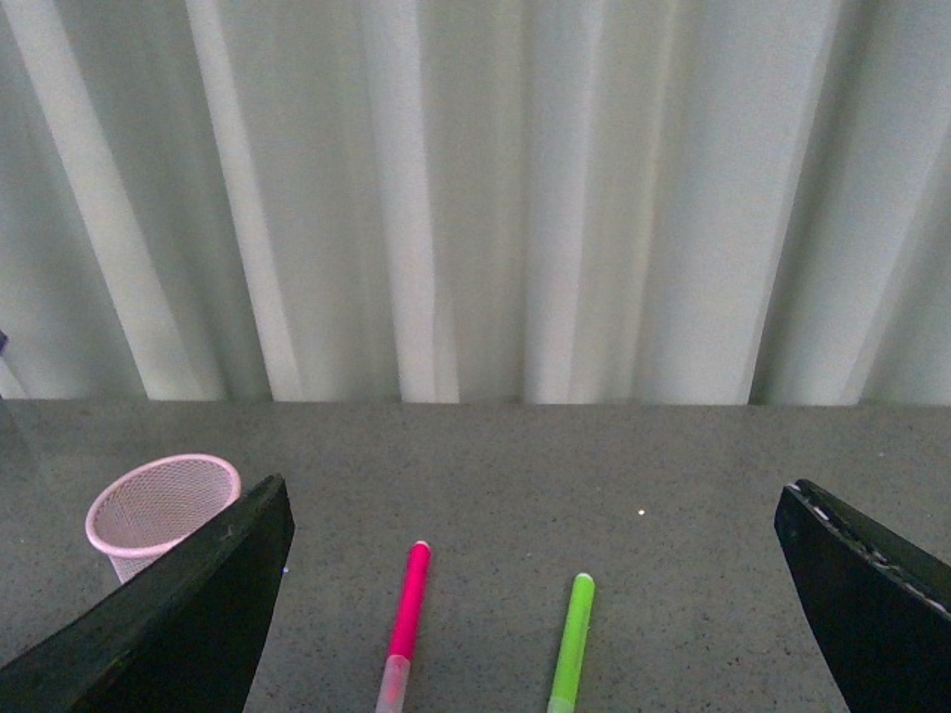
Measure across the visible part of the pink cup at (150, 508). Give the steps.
True span ≈ 9.4 cm
Endpoints: (96, 549), (221, 457)
Apparent span = √((221 − 96)² + (549 − 457)²) = 155 px
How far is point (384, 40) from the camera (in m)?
0.48
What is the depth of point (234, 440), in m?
0.60
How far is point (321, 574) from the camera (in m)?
0.45
